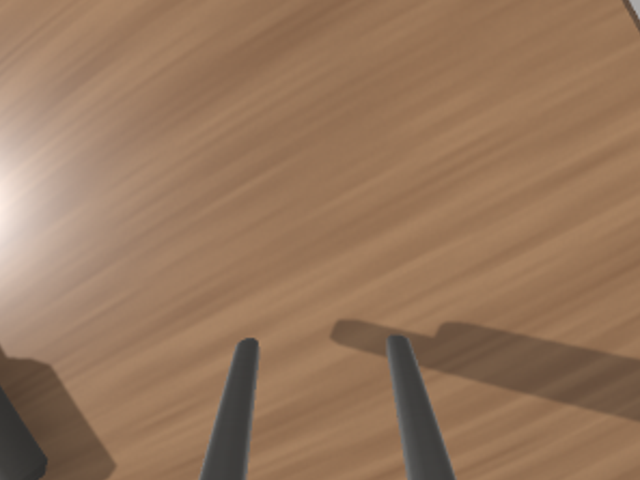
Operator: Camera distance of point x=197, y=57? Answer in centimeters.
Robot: 11.0 centimeters
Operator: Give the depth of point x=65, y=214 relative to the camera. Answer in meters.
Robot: 0.119 meters
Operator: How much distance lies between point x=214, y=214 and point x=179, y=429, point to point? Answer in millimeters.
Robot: 42 millimeters
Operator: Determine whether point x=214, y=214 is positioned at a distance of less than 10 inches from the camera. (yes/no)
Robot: yes
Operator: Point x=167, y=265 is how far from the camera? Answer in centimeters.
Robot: 11.6 centimeters
